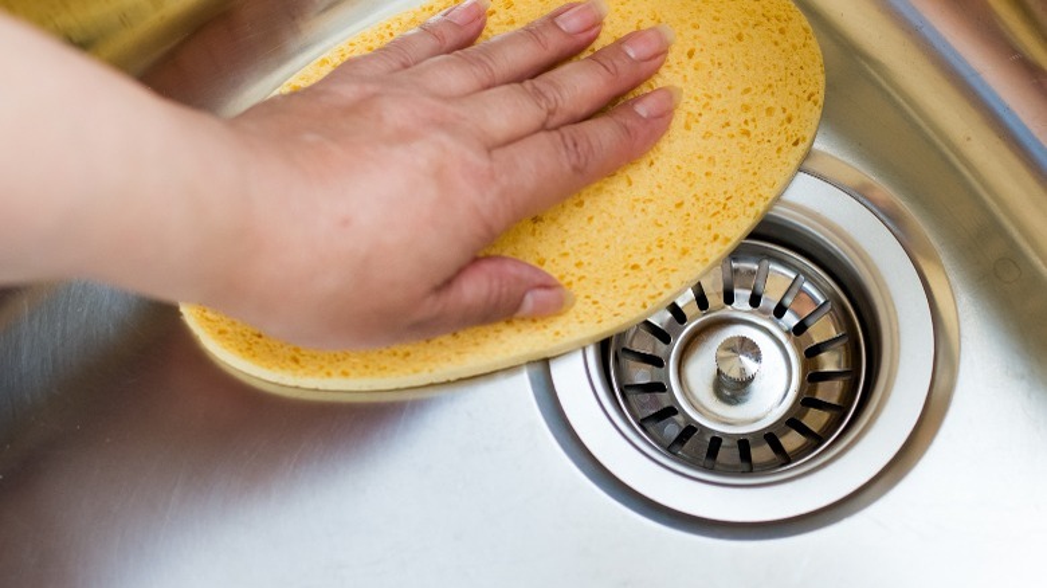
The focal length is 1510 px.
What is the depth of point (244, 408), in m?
0.437
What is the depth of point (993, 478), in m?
0.409
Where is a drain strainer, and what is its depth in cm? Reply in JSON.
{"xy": [764, 369], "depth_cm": 45.3}
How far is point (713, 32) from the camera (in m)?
0.453
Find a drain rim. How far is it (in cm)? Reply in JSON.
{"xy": [850, 447], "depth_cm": 41.1}
